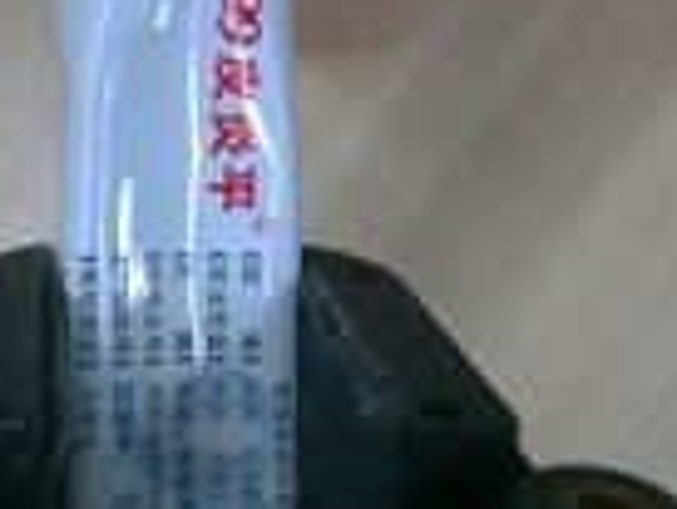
Comparing how far the spot at pixel (343,432) and the spot at pixel (417,254) are from the camera, the farther is the spot at pixel (417,254).
From the viewpoint of this photo, the spot at pixel (565,224) is 20 centimeters away.
Relative to the camera, the spot at pixel (294,437) sits at a depth of 10 centimeters.
